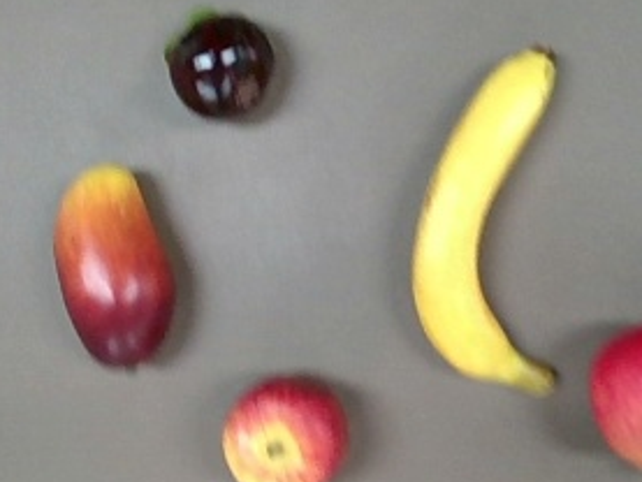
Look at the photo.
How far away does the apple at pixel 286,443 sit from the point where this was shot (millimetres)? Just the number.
492
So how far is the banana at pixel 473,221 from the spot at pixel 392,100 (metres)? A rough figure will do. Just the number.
0.09
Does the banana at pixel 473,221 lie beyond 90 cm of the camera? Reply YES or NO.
NO
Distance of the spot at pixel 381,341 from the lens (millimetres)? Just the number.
546
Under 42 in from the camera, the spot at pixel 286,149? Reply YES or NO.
YES
